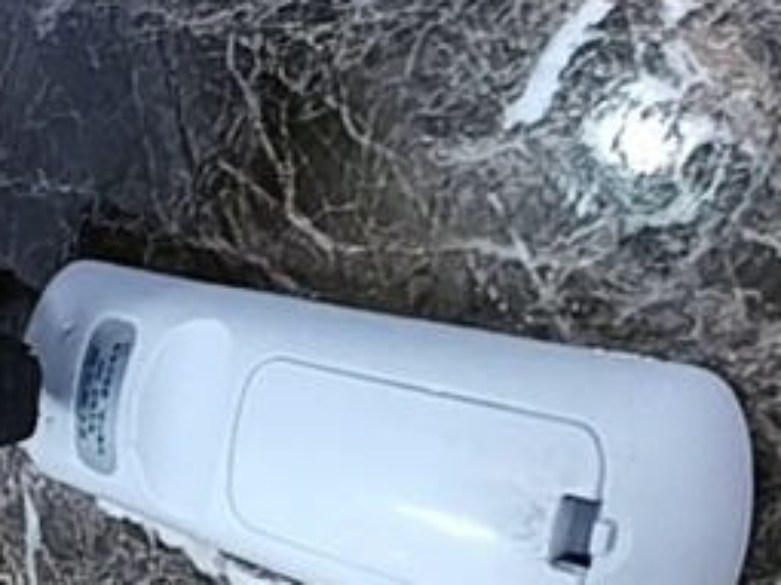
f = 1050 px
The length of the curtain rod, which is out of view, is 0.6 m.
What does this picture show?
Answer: A white plastic remote control lies with its back facing up on a dark, marble-patterned surface, with a bright light reflection at the upper right.
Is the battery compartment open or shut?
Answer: The battery compartment is shut.
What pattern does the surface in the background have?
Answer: It has a dark marble-like pattern with pale, branching veins.
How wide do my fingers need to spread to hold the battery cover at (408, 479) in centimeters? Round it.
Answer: Maybe 3 centimetres.
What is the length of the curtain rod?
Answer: The curtain rod is 0.6 m long.
